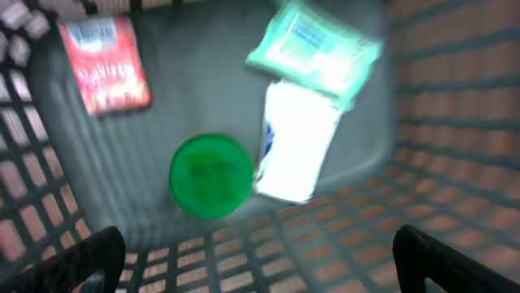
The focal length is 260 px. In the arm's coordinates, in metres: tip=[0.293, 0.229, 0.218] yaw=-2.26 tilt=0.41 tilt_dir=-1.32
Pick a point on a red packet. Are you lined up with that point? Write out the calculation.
Red packet: at (106, 65)
Spot straight below the gripper: (214, 154)
Error right in the image ≈ -0.095 m
Error up in the image ≈ 0.085 m
Image right, in the arm's axes = (cos(yaw), sin(yaw)) = (cos(-2.26), sin(-2.26)) = (-0.636, -0.772)
Image up, in the arm's axes = (-sin(yaw), cos(yaw)) = (0.772, -0.636)
Move = error right × image right + error up × image up = -0.095 × (-0.636, -0.772) + 0.085 × (0.772, -0.636) = (0.126, 0.019) m
Target = tip + move = (0.293, 0.229) + (0.126, 0.019) = (0.419, 0.248) m
Length of the move = √(0.126² + 0.019²) = 0.127 m
Lined up (within 0.02 m)? 0.127 ≥ 0.02, so no
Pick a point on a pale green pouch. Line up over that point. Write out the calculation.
Pale green pouch: at (312, 45)
Spot straight below the gripper: (214, 154)
Error right in the image ≈ 0.102 m
Error up in the image ≈ 0.118 m
Image right, in the arm's axes = (cos(yaw), sin(yaw)) = (cos(-2.26), sin(-2.26)) = (-0.636, -0.772)
Image up, in the arm's axes = (-sin(yaw), cos(yaw)) = (0.772, -0.636)
Move = error right × image right + error up × image up = 0.102 × (-0.636, -0.772) + 0.118 × (0.772, -0.636) = (0.026, -0.154) m
Target = tip + move = (0.293, 0.229) + (0.026, -0.154) = (0.319, 0.075) m
Length of the move = √(0.026² + (-0.154)²) = 0.156 m
Lined up before moving (within 0.02 m)? 0.156 ≥ 0.02, so no
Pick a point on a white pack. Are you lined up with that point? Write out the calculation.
White pack: at (296, 146)
Spot straight below the gripper: (214, 154)
Error right in the image ≈ 0.089 m
Error up in the image ≈ 0.008 m
Image right, in the arm's axes = (cos(yaw), sin(yaw)) = (cos(-2.26), sin(-2.26)) = (-0.636, -0.772)
Image up, in the arm's axes = (-sin(yaw), cos(yaw)) = (0.772, -0.636)
Move = error right × image right + error up × image up = 0.089 × (-0.636, -0.772) + 0.008 × (0.772, -0.636) = (-0.050, -0.074) m
Target = tip + move = (0.293, 0.229) + (-0.050, -0.074) = (0.243, 0.155) m
Length of the move = √((-0.050)² + (-0.074)²) = 0.089 m
Lined up (within 0.02 m)? 0.089 ≥ 0.02, so no
